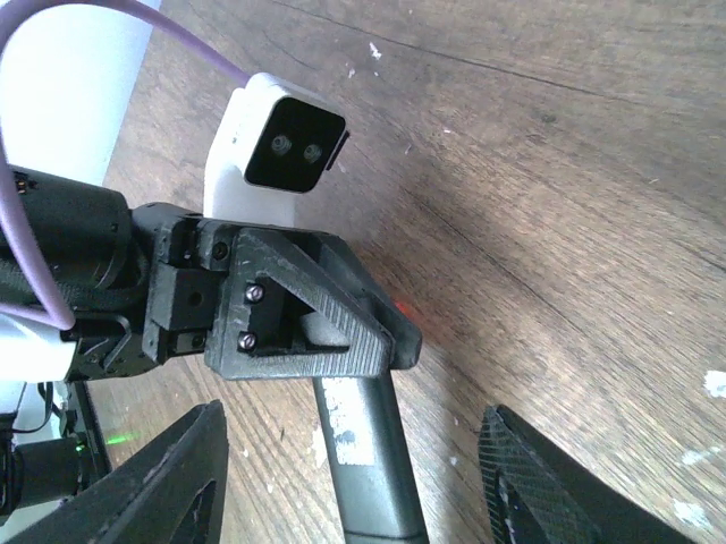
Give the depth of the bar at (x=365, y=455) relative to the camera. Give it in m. ~0.169 metres
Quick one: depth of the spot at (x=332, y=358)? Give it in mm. ~168 millimetres
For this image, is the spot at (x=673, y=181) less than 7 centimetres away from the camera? no
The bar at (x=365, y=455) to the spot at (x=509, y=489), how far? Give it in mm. ~99 millimetres
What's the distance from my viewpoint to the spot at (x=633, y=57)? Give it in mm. ~168 millimetres
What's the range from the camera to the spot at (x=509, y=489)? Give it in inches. ~3.1 inches
